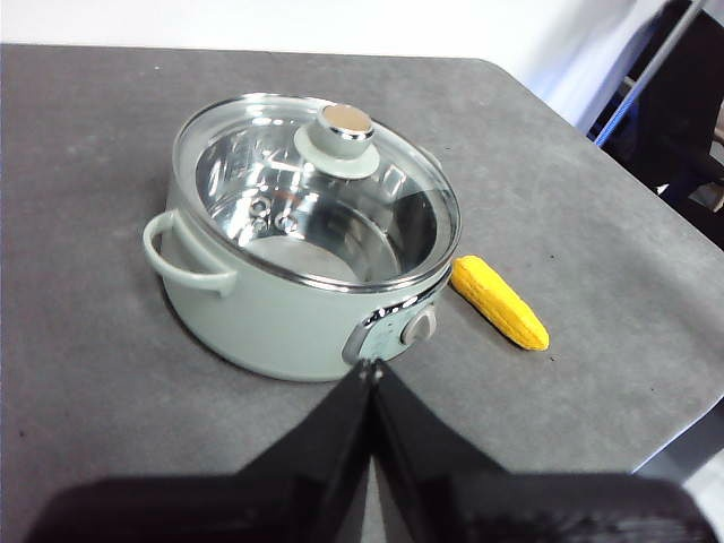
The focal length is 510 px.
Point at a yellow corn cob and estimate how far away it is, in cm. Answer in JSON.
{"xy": [476, 279], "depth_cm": 55.5}
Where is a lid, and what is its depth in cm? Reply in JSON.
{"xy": [310, 214], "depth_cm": 52.6}
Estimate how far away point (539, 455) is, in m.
0.47
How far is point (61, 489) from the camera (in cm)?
33.3
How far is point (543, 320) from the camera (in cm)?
59.9
